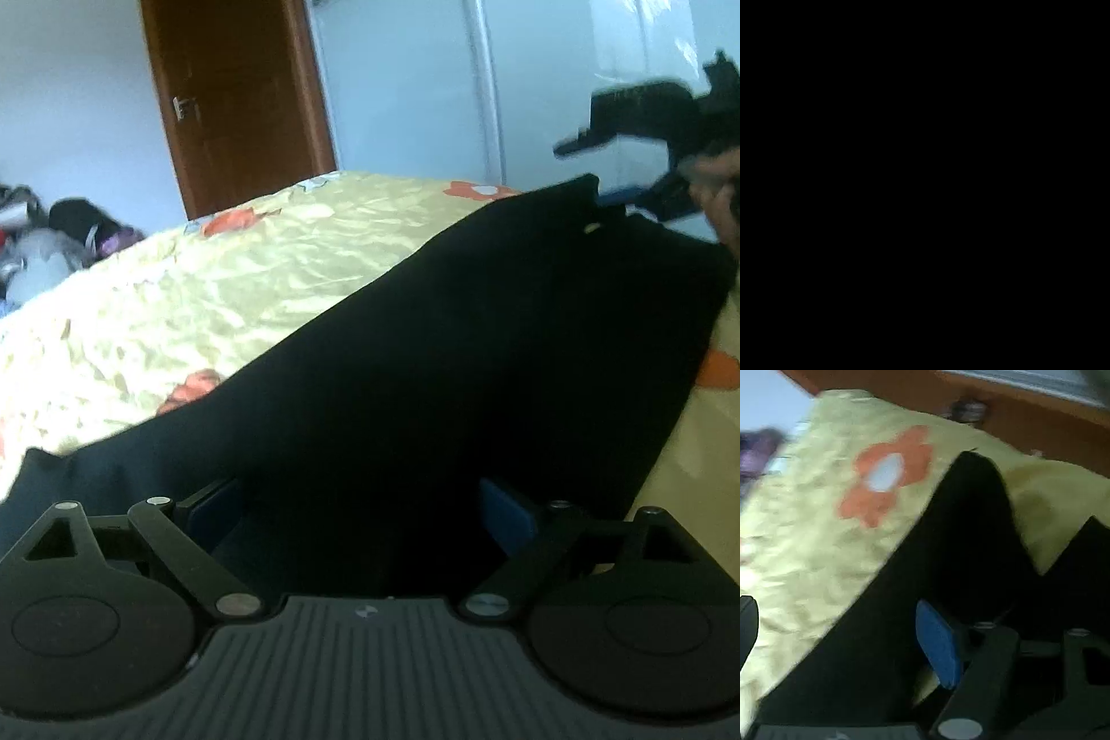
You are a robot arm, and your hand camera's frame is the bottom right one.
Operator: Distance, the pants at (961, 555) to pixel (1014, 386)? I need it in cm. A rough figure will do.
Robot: 99 centimetres.
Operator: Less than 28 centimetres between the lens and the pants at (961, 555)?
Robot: Yep.
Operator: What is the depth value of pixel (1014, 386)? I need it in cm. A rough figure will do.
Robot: 104 centimetres.
